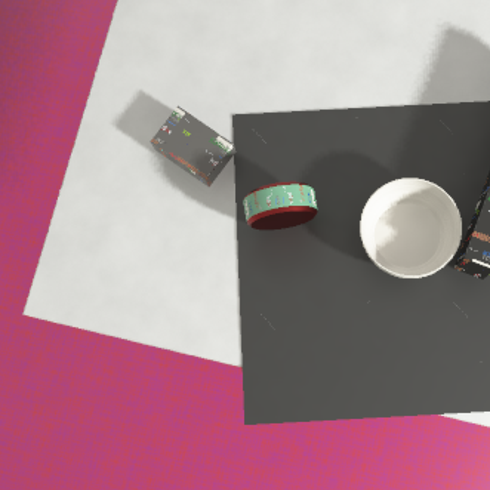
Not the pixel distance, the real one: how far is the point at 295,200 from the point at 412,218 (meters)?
0.159

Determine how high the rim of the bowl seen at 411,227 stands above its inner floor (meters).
0.041

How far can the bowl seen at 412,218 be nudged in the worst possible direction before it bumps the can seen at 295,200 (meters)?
0.052

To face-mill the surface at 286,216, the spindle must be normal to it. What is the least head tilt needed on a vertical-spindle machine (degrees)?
88

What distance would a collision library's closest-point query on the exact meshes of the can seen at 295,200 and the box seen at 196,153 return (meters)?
0.057

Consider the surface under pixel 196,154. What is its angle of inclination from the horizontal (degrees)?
0

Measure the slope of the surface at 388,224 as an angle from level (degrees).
0

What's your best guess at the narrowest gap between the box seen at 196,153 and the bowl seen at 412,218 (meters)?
0.180

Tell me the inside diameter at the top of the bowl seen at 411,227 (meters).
0.116

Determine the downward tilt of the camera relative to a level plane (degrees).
76

